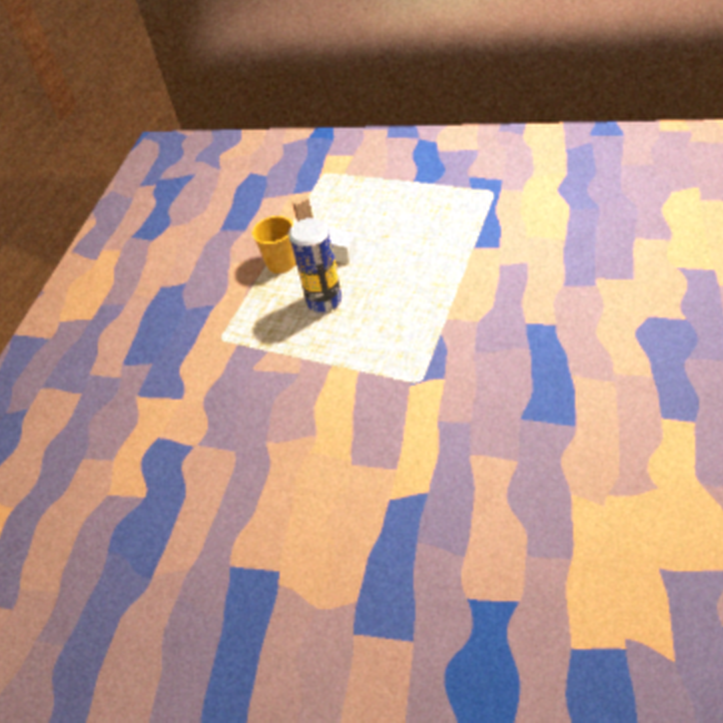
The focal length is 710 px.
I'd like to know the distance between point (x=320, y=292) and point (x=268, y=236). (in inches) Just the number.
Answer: 6.4
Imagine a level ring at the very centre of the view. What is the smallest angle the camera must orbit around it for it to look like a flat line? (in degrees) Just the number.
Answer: 50
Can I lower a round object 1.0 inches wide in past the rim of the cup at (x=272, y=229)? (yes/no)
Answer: yes
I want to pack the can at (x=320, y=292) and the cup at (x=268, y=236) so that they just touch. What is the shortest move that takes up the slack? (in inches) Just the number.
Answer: 2.2
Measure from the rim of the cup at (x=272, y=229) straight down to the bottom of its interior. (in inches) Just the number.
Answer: 2.4
